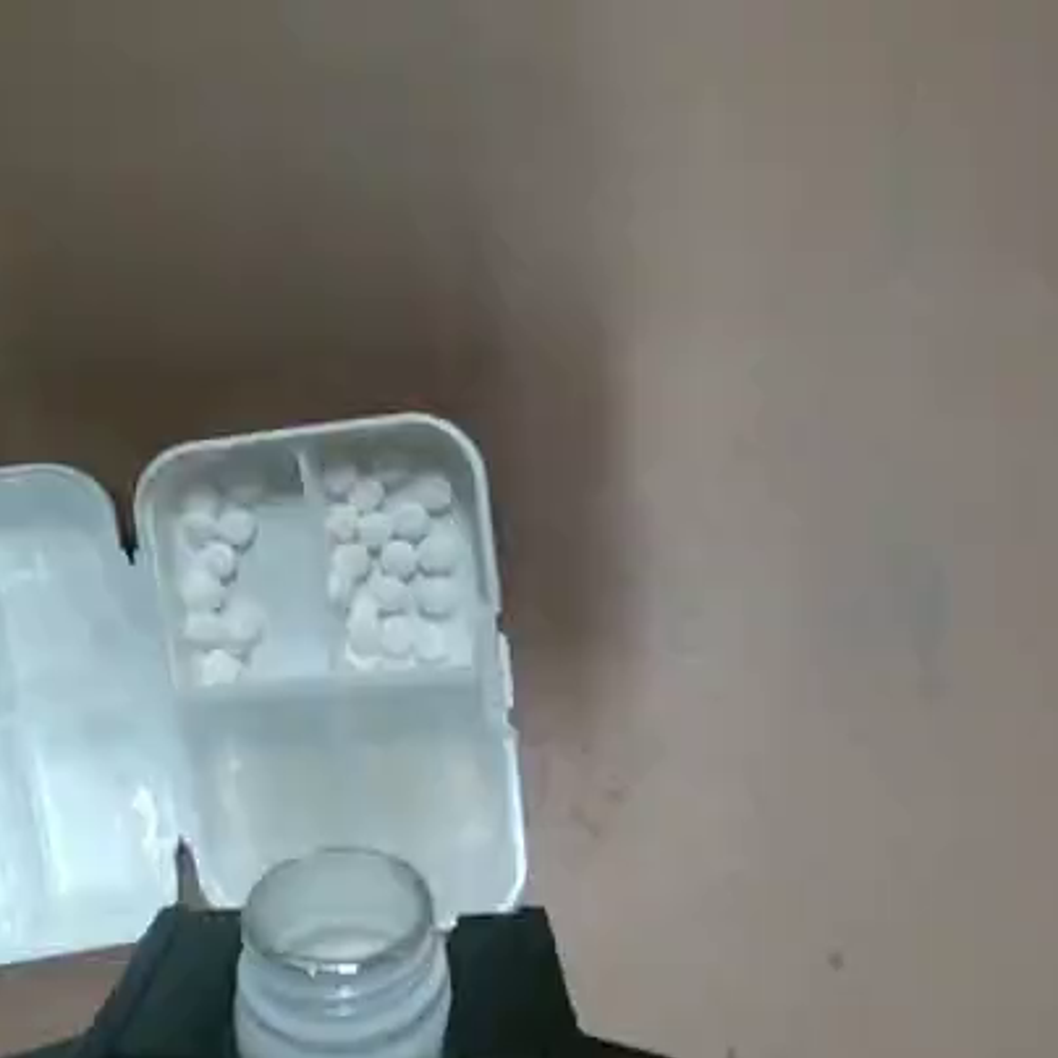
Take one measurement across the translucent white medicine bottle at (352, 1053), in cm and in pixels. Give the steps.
Actual size ≈ 2.4 cm
Edge pixels: (240, 1057), (442, 1051)
Size in the image = √((442 − 240)² + (1057 − 1051)²) = 202 px
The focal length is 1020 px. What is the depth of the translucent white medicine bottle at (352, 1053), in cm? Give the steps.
Depth = focal length × actual size ÷ size in the image = 1020 × 2.4 ÷ 202 = 12.1 cm
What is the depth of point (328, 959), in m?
0.115
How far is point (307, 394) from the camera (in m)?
0.219
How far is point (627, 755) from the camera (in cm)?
23.4
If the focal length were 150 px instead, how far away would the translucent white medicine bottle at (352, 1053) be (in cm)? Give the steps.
Depth = focal length × actual size ÷ size in the image = 150 × 2.4 ÷ 202 = 1.8 cm
